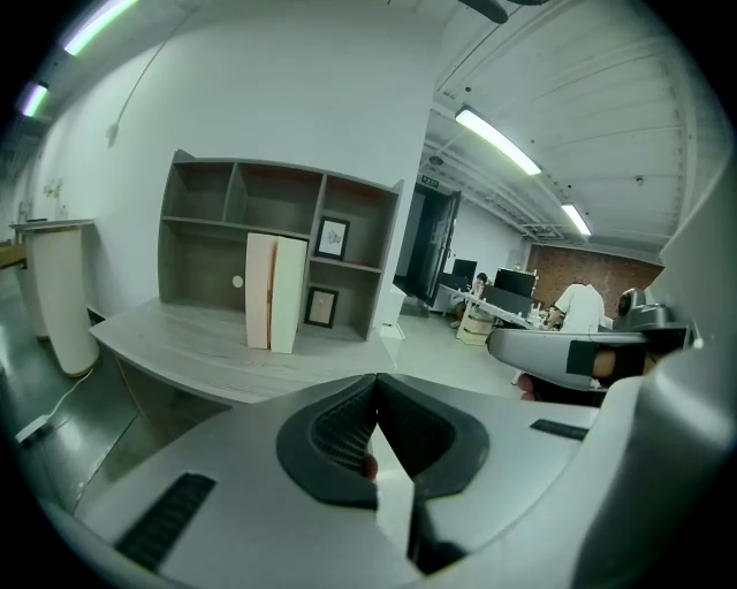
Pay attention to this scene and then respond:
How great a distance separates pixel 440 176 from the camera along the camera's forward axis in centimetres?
282.2

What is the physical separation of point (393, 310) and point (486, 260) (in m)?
3.870

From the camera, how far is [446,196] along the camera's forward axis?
10.534 ft

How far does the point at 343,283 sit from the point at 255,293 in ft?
1.173

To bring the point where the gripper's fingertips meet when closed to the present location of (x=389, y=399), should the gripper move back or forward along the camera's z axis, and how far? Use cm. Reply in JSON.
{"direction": "back", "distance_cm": 1.8}

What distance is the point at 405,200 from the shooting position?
2.194 feet

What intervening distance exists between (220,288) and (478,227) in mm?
4586

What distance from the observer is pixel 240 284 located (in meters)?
0.620

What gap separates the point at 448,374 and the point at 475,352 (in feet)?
3.359

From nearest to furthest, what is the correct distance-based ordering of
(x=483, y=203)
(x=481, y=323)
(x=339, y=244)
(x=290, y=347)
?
1. (x=290, y=347)
2. (x=339, y=244)
3. (x=481, y=323)
4. (x=483, y=203)

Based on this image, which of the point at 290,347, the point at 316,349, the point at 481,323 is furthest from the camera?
the point at 481,323

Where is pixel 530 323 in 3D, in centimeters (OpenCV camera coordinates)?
(186.4, 37.1, 158.0)

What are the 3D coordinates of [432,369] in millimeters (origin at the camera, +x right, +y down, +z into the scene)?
(698, 863, 1770)

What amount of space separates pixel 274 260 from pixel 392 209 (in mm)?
422

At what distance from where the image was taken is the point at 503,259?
12.987 ft

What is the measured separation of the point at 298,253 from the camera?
414 mm

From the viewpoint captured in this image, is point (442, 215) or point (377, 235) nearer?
point (377, 235)

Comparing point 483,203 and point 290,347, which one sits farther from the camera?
point 483,203

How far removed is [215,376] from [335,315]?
0.487 m

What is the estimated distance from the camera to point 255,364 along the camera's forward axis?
1.264ft

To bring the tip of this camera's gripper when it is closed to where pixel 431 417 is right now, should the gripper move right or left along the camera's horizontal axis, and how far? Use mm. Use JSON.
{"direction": "right", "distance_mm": 20}

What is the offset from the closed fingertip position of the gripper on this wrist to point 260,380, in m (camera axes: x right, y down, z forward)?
(-0.260, 0.153, 0.234)

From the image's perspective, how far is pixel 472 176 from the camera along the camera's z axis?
2266 millimetres

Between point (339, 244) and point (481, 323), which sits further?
point (481, 323)

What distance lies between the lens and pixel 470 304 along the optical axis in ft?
8.986

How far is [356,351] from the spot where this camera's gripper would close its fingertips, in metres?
0.488

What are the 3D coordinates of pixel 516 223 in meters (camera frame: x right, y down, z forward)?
(3.734, -1.735, 3.484)
